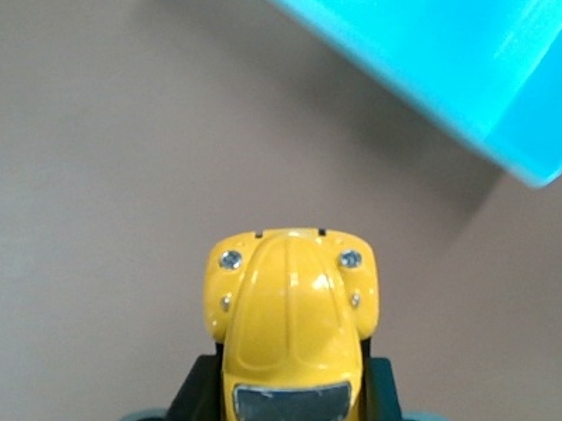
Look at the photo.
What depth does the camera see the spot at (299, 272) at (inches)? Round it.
Approx. 5 in

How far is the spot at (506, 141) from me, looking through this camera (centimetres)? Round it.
Approx. 45 cm

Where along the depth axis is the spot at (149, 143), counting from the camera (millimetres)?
Approx. 433 mm

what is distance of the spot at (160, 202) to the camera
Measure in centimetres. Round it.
Approx. 45 cm

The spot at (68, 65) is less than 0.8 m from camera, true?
Yes

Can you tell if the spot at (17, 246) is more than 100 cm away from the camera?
No

